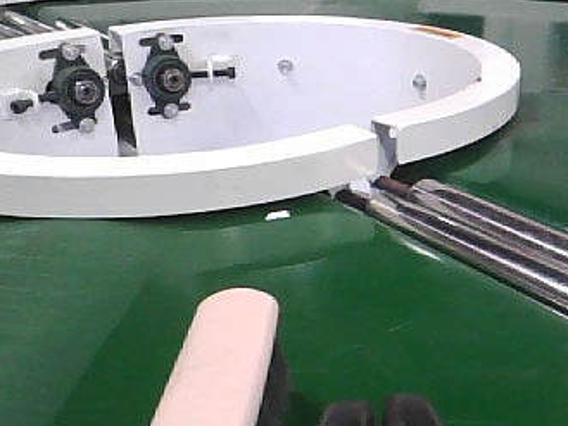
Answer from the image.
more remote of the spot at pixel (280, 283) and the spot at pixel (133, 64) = The spot at pixel (133, 64).
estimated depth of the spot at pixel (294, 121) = 114 cm.
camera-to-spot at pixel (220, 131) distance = 116 cm.
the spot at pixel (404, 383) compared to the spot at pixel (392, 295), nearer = The spot at pixel (404, 383).
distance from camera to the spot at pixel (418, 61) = 102 cm.
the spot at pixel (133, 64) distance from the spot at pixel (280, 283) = 65 cm.
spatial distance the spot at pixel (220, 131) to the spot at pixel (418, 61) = 29 cm.
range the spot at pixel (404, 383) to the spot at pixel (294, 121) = 76 cm.
